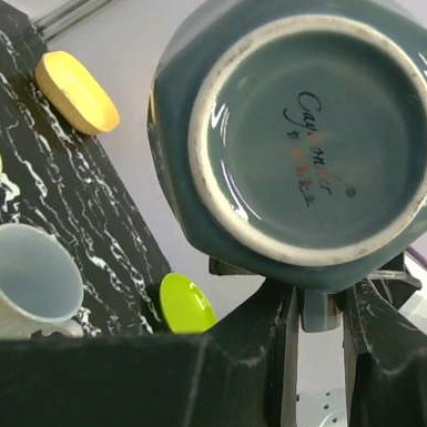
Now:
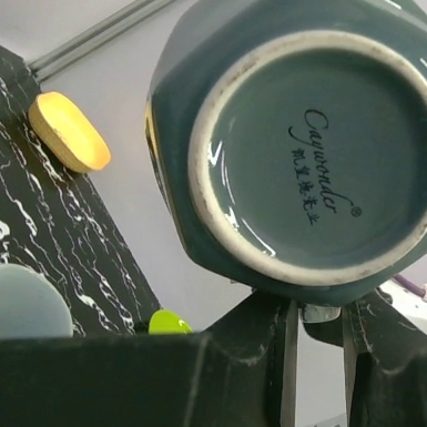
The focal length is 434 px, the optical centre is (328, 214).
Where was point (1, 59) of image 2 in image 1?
[6, 16]
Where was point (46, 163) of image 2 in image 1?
[54, 124]
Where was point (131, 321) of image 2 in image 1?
[142, 283]
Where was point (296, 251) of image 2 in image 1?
moved
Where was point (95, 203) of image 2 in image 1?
[105, 166]
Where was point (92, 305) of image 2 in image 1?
[103, 267]
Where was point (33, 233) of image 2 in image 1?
[43, 194]
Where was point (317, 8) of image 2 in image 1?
moved
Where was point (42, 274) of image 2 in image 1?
[53, 235]
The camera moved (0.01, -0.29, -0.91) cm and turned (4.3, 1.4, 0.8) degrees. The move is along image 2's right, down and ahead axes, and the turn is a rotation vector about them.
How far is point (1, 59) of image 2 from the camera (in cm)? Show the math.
Match in image 1: (6, 16)
Lens distortion: too large to triangulate
Depth by eye ~ 69.9 cm
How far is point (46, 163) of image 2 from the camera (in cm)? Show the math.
Match in image 1: (54, 124)
Lens distortion: too large to triangulate
Depth by eye ~ 65.1 cm
